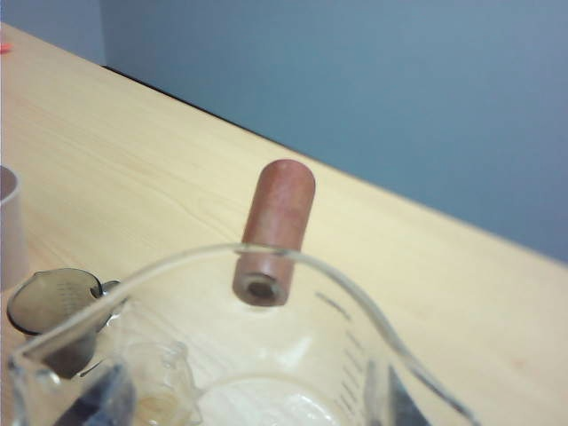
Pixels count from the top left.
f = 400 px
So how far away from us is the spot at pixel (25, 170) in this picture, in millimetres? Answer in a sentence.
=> The estimated depth of the spot at pixel (25, 170) from the camera is 484 millimetres.
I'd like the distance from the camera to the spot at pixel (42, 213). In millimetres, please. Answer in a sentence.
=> The z-distance from the camera to the spot at pixel (42, 213) is 434 millimetres.
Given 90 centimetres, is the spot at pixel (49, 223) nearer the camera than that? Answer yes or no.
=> Yes.
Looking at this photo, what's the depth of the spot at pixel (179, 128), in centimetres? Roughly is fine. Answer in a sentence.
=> Measured from the camera, the spot at pixel (179, 128) is 63 centimetres away.
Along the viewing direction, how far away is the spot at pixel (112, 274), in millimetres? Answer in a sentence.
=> The camera is separated from the spot at pixel (112, 274) by 386 millimetres.
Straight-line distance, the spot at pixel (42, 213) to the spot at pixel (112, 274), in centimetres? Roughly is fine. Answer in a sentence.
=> The 3D distance between the spot at pixel (42, 213) and the spot at pixel (112, 274) comes to 12 centimetres.
